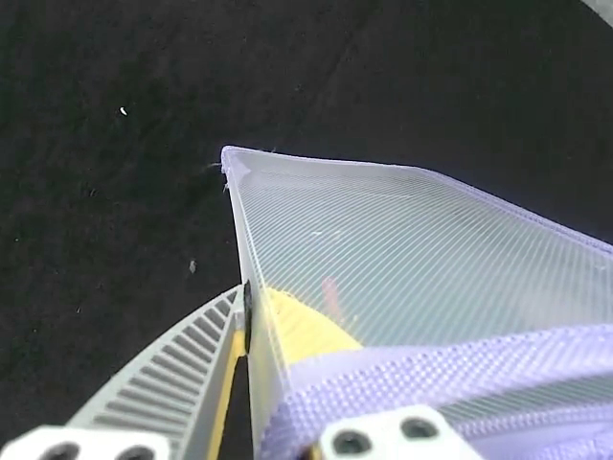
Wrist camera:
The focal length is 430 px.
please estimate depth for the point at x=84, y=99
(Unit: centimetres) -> 25.8 centimeters
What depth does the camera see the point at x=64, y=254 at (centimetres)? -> 26.1 centimeters
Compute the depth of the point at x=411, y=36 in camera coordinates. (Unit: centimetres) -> 28.4 centimeters
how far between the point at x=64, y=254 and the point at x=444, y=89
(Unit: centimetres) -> 26.4 centimeters
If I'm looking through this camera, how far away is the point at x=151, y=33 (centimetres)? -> 26.0 centimeters
